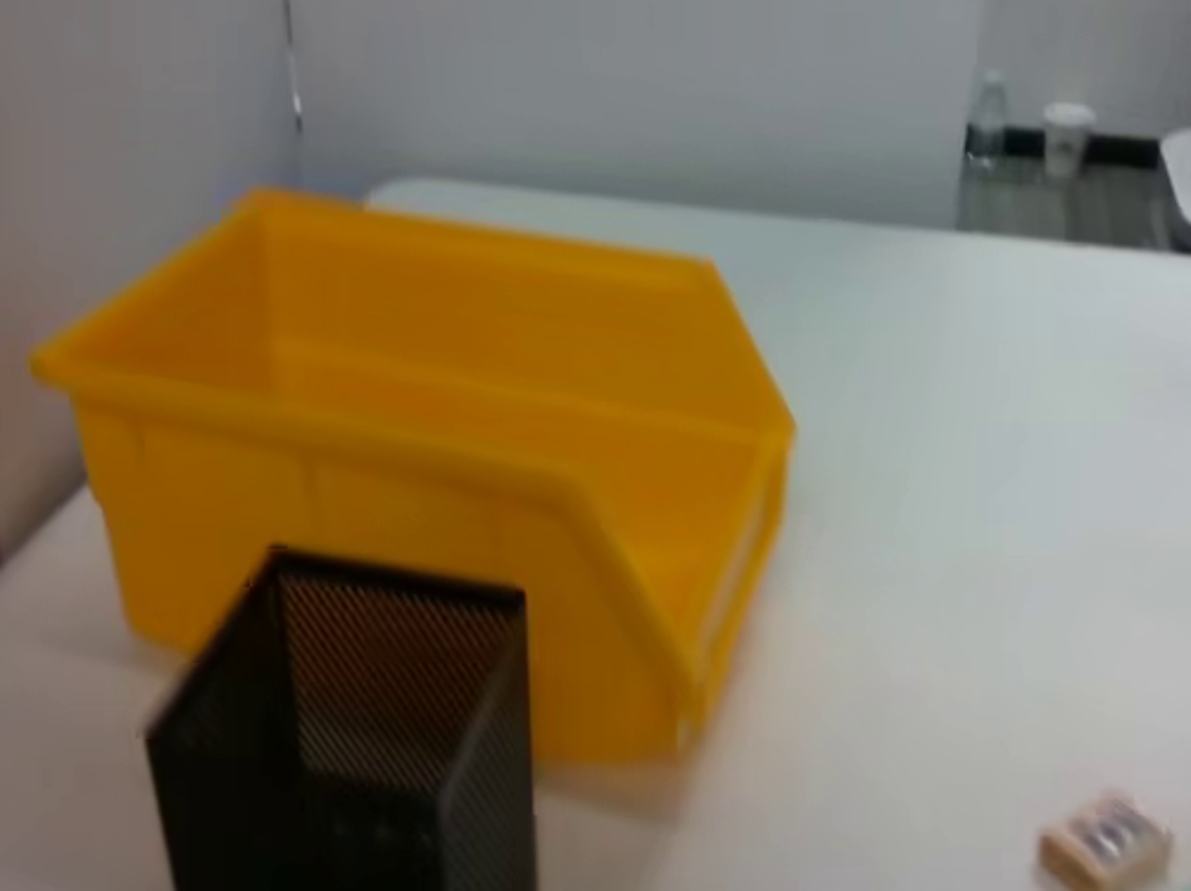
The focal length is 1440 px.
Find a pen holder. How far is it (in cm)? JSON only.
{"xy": [353, 735], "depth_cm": 40.5}
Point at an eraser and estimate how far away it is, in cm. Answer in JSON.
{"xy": [1111, 842], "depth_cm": 41.4}
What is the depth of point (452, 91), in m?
0.877
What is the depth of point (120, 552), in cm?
49.1
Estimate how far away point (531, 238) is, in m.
0.522
